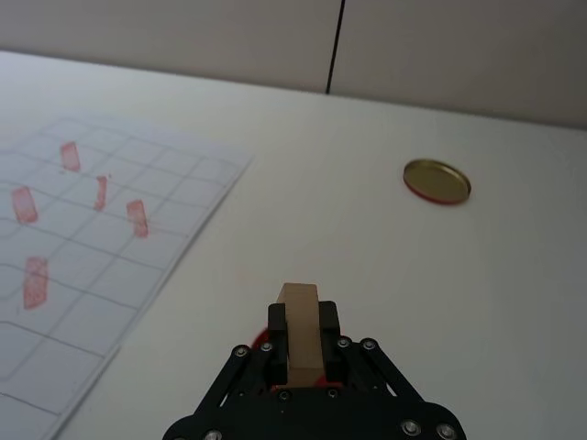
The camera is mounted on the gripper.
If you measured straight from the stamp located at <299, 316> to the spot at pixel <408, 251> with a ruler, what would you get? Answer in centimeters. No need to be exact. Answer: Approximately 15 cm.
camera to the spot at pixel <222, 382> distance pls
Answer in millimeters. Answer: 132 mm.
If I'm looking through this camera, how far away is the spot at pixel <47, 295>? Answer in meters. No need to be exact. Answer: I'd say 0.23 m.
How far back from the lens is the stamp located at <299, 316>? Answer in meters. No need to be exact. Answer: Its depth is about 0.17 m.
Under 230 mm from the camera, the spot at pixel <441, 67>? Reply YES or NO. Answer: NO.
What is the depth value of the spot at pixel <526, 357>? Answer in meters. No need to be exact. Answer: It's 0.23 m away.
